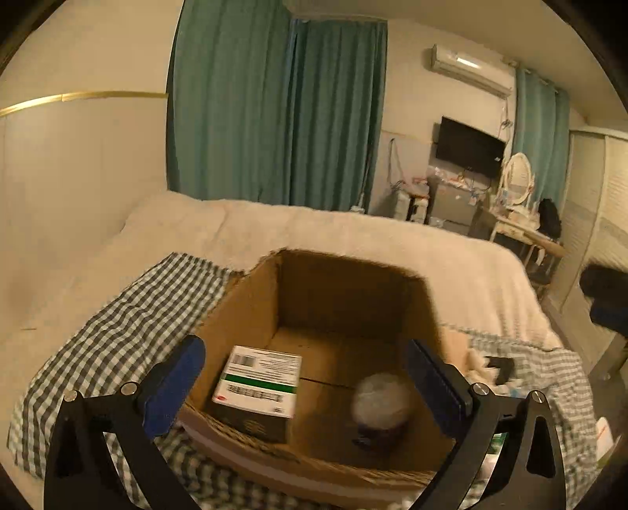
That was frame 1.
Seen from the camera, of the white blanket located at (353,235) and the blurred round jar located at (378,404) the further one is the white blanket.
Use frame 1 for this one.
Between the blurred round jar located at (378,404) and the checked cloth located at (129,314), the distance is thirty-eight centimetres.
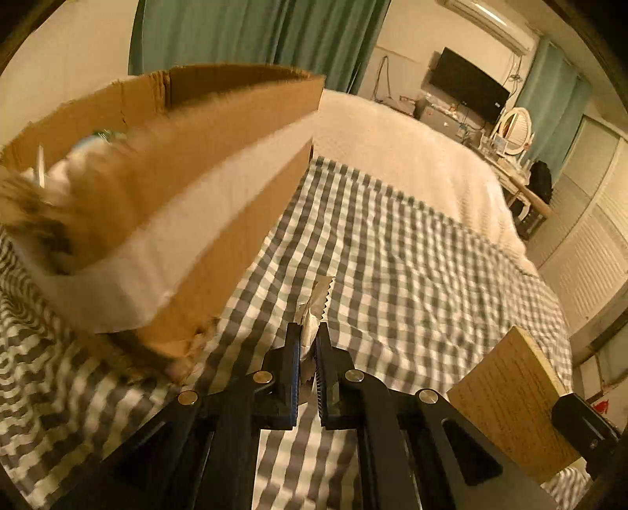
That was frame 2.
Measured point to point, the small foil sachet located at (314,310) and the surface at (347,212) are twenty centimetres apart.
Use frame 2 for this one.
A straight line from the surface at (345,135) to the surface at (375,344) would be thirty-seven centimetres long.
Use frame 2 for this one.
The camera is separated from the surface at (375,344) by nineteen centimetres.
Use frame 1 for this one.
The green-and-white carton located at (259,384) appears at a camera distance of twenty-one centimetres.
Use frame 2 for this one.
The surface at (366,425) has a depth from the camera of five centimetres.
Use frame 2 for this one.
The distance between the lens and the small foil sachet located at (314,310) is twelve centimetres.
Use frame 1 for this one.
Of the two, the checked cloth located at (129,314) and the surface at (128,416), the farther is the checked cloth located at (129,314).
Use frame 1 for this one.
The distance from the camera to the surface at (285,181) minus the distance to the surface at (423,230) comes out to one hundred sixty-seven centimetres.
